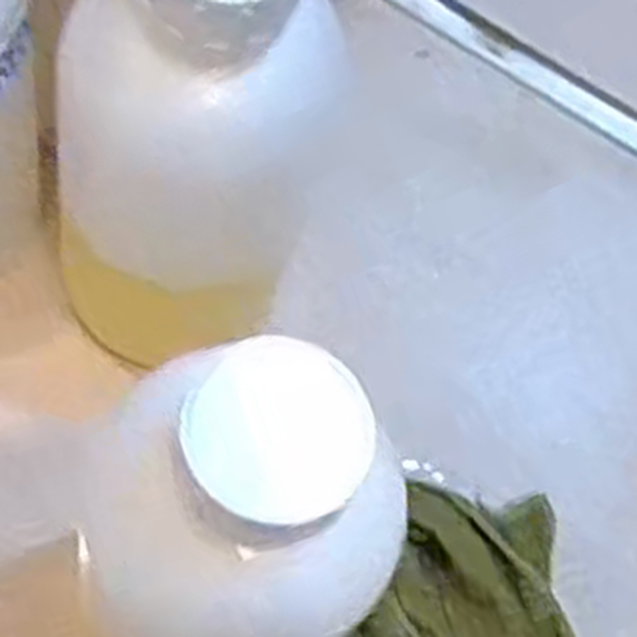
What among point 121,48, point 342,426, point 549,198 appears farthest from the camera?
point 549,198

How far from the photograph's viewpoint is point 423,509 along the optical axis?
50.1cm

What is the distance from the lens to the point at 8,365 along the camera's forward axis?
53.0cm

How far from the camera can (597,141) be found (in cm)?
64.5

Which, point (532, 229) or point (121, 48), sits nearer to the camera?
point (121, 48)

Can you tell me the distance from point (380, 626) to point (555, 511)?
0.324ft

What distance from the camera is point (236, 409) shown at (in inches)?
11.92

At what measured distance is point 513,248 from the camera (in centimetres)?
59.7

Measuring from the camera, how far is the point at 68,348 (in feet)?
1.753

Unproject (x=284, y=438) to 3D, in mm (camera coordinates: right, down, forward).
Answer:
(-8, 29, 302)

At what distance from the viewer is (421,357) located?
1.859 feet

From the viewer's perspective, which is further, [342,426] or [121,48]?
[121,48]

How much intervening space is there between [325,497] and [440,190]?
325 mm

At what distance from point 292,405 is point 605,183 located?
14.14 inches

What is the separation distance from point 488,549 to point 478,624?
0.100ft

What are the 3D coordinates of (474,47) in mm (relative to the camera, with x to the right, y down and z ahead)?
(79, -139, 677)

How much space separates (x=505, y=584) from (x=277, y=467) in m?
0.228

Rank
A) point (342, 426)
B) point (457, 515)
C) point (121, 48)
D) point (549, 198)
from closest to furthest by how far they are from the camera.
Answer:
point (342, 426)
point (121, 48)
point (457, 515)
point (549, 198)

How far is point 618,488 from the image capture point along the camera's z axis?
555 mm

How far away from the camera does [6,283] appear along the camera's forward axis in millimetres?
542

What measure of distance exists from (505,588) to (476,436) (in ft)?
0.267

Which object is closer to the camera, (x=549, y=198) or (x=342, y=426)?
(x=342, y=426)

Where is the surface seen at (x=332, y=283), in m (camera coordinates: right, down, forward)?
(0.006, -0.015, 0.566)
